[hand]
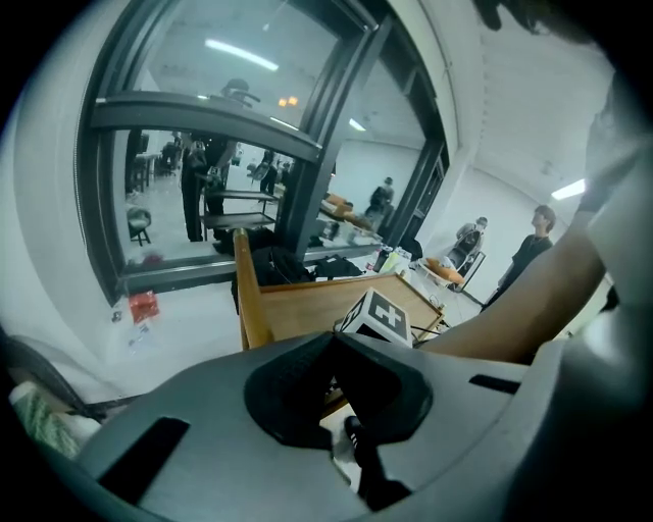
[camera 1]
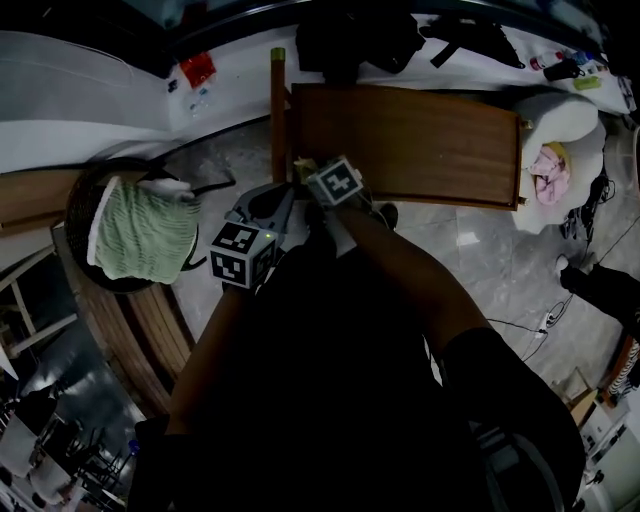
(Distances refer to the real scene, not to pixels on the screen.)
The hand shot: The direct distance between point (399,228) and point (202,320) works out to 223.9 cm.
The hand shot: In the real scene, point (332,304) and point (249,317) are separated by 28.1 cm, point to point.
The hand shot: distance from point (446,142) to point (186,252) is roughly 281.0 cm
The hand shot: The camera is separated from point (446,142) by 140.3 cm.
